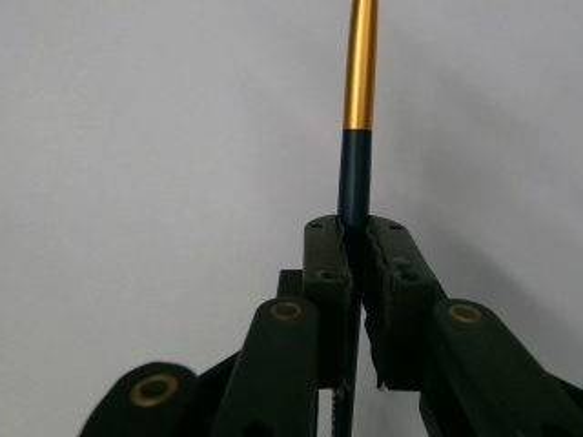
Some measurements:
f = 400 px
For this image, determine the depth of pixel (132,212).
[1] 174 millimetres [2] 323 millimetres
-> [1]
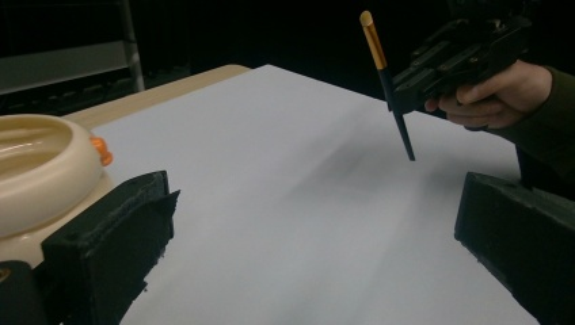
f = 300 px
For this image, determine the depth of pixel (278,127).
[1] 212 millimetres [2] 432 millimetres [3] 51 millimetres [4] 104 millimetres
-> [2]
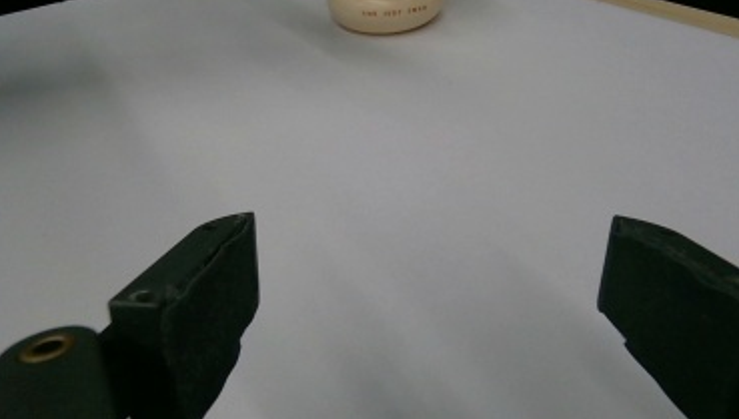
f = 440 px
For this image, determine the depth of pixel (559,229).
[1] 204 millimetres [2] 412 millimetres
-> [1]
